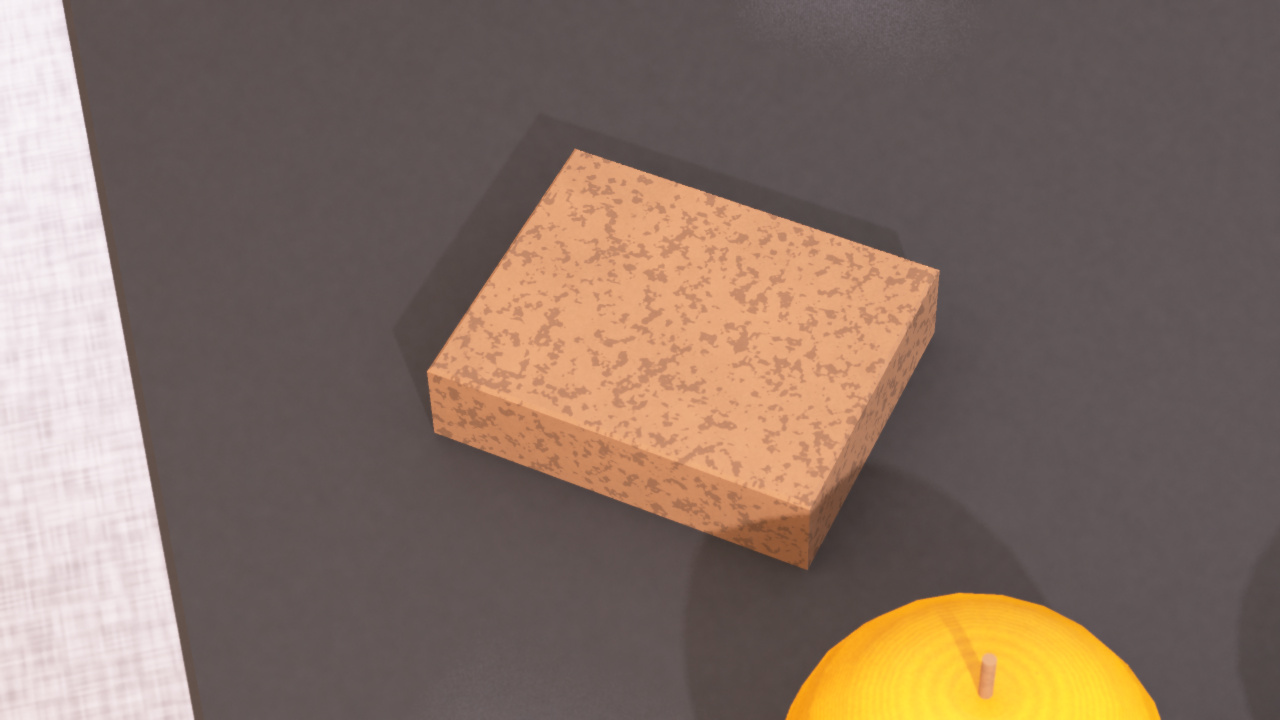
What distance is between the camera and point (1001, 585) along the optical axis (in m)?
0.604

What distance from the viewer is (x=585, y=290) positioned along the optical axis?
0.627 meters

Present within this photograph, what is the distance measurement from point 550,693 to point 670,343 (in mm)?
78

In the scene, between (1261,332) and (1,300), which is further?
(1,300)

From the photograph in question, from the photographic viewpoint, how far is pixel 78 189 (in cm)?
180.4

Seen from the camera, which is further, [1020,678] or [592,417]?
[592,417]

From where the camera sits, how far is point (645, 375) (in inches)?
24.09

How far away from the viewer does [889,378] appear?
61.9 cm

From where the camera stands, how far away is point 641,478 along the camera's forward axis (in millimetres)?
609

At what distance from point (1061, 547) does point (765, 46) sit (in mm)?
155

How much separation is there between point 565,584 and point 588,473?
24mm

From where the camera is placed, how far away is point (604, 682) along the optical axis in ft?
1.939

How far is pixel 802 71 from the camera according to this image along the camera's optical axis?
0.696 m

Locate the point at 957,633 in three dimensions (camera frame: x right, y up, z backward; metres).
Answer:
(0.055, -0.047, -0.520)

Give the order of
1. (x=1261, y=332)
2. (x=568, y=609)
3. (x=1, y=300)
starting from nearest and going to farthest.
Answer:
(x=568, y=609) < (x=1261, y=332) < (x=1, y=300)

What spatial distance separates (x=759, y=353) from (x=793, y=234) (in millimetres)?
33

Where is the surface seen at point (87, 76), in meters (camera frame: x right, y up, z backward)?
(-0.128, 0.066, -0.700)
